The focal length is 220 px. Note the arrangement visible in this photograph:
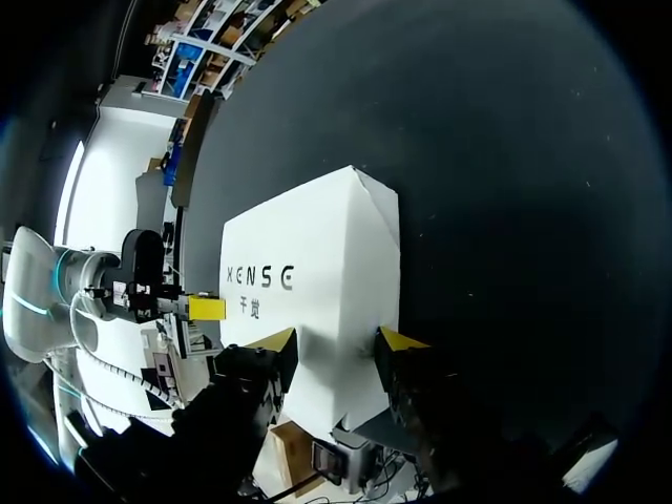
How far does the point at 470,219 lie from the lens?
10.0 cm

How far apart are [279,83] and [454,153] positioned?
1.027ft

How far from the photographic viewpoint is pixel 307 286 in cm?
11.4

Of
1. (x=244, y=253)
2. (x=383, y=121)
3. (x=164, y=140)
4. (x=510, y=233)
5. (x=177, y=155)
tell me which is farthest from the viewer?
(x=164, y=140)

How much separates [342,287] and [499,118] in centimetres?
13.2

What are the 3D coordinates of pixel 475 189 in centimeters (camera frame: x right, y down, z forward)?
(7.3, -3.4, 9.9)

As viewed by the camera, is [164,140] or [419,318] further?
[164,140]

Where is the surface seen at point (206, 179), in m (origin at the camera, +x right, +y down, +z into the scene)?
(-0.355, -0.198, 0.495)

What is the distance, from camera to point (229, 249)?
8.23 inches

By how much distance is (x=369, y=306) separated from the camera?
10.8cm

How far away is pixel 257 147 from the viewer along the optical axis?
278 millimetres

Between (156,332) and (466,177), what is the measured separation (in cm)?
345.9

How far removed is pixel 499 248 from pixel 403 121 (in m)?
0.103

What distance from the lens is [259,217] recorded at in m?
0.162

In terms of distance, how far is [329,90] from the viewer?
18.6 centimetres

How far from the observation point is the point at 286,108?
24.0cm

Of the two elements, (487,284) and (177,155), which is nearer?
(487,284)

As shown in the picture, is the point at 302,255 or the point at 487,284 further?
the point at 302,255

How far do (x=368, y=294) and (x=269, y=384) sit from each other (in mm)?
63

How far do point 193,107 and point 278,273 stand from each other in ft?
8.297

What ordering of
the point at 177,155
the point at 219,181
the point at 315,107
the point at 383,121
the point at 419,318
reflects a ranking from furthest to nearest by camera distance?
the point at 177,155 → the point at 219,181 → the point at 315,107 → the point at 383,121 → the point at 419,318

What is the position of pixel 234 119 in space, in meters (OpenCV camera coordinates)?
(-0.239, -0.308, 0.402)

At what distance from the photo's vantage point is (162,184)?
2109mm
